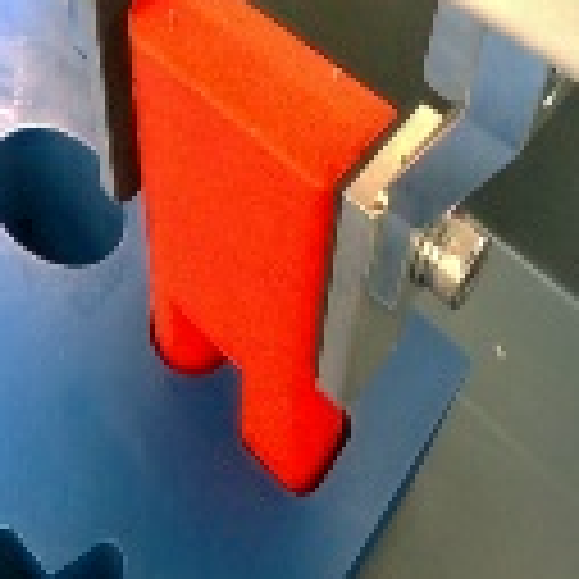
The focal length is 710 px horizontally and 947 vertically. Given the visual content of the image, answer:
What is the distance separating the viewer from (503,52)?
0.098m

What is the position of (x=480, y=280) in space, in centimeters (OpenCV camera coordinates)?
(7.1, -0.2, 28.0)

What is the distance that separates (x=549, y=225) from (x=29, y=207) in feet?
0.610

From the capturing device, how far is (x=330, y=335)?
5.13 inches

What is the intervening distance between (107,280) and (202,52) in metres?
0.070

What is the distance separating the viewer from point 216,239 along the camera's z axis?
0.460 ft

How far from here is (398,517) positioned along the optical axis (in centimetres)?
23.1

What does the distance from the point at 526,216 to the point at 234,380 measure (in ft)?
0.496

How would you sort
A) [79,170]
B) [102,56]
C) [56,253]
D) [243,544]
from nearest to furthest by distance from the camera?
[102,56] → [243,544] → [79,170] → [56,253]

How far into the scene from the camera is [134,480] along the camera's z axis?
0.161 m

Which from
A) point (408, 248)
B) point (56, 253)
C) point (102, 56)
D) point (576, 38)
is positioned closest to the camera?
point (576, 38)

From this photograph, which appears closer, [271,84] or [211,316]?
[271,84]

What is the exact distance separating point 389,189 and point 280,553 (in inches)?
2.90

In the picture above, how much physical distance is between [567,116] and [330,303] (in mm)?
164

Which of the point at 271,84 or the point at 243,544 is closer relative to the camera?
the point at 271,84

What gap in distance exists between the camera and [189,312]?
0.518 feet

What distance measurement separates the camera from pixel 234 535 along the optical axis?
15.9cm

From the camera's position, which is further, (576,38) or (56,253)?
(56,253)

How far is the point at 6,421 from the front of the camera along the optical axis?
0.534 ft

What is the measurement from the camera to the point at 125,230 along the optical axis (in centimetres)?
19.2

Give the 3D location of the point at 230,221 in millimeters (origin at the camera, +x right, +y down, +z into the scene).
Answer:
(-11, -9, 135)

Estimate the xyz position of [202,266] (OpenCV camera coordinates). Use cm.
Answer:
(-1.8, -0.3, 14.7)

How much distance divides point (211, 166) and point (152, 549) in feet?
0.218
